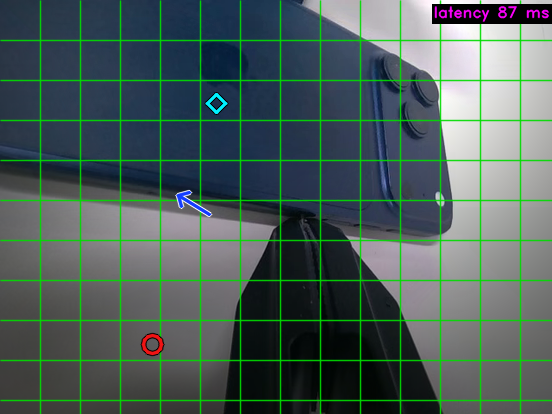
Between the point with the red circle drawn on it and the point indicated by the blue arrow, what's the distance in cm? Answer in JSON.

{"result_cm": 3.6}

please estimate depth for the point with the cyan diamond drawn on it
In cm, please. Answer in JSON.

{"result_cm": 8.9}

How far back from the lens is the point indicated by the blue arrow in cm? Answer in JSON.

{"result_cm": 8.2}

